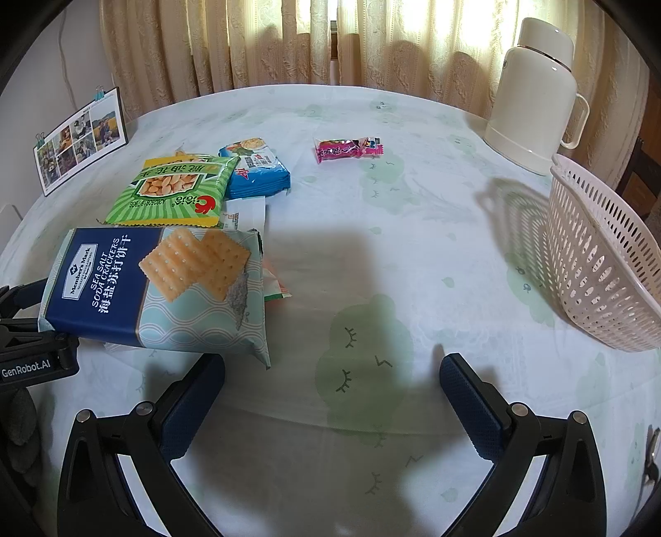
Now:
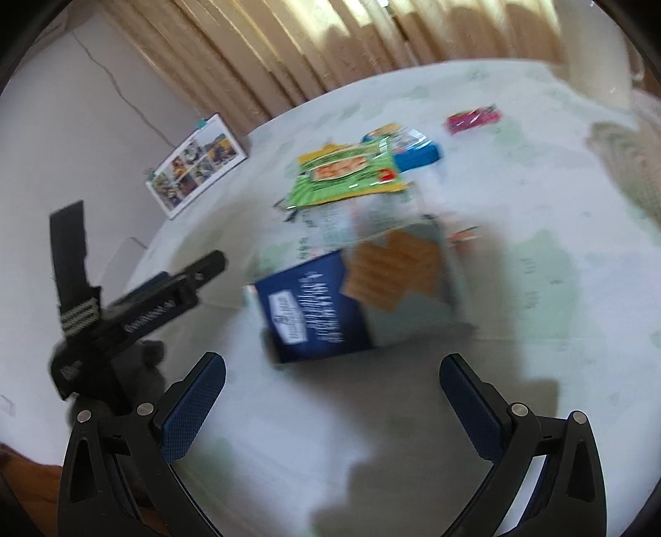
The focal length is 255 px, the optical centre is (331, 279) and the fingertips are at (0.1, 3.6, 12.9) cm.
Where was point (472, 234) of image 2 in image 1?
[291, 291]
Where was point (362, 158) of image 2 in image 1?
[194, 177]
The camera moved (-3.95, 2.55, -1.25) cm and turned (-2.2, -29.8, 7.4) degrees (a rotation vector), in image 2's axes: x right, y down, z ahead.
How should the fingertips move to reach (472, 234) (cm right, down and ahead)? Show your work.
Same point in image 1: (291, 291)
Lens distortion: too large to triangulate
Estimated depth ≈ 14.1 cm
Right of the camera ≈ 8.9 cm
Down from the camera ≈ -2.8 cm
Offset = (right, down, depth) - fingertips = (8.9, -2.8, 14.1) - (0.1, 3.6, 12.9) = (8.8, -6.4, 1.2) cm
Between the fingers? no
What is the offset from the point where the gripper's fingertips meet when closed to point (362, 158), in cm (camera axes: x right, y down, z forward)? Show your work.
Same point in image 1: (194, 177)
Lens distortion: too large to triangulate
Estimated depth ≈ 18.0 cm
Right of the camera ≈ 2.4 cm
Down from the camera ≈ -9.3 cm
Offset = (right, down, depth) - fingertips = (2.4, -9.3, 18.0) - (0.1, 3.6, 12.9) = (2.3, -12.9, 5.1) cm
Between the fingers? no
